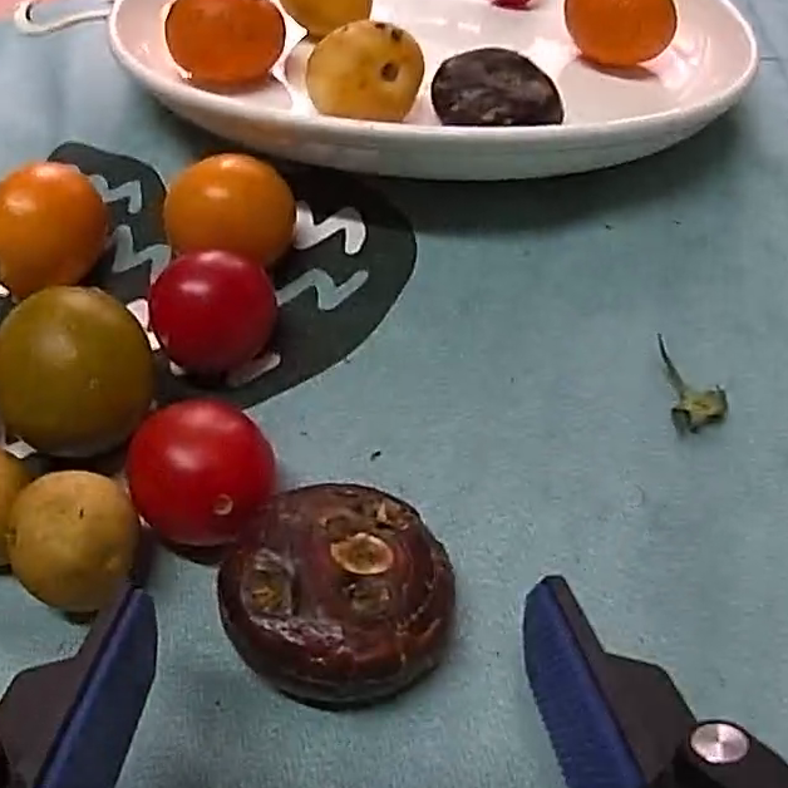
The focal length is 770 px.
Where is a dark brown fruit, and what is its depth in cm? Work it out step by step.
Location: (338, 585)
Endpoints: (252, 524), (430, 667)
Apparent size = sqrt((430 - 252)**2 + (667 - 524)**2) = 228 px
Physical size ~ 4.0 cm
Distance = focal length * physical size / apparent size = 770 * 4.0 / 228 = 13.5 cm
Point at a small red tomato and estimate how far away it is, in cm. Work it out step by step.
Location: (198, 459)
Endpoints: (147, 522), (250, 419)
Apparent size = sqrt((250 - 147)**2 + (522 - 419)**2) = 146 px
Physical size ~ 2.9 cm
Distance = focal length * physical size / apparent size = 770 * 2.9 / 146 = 15.3 cm
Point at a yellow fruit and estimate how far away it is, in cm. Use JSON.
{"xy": [73, 533], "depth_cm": 13.4}
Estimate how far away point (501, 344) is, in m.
0.188
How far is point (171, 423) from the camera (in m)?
0.149
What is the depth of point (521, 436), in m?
0.169
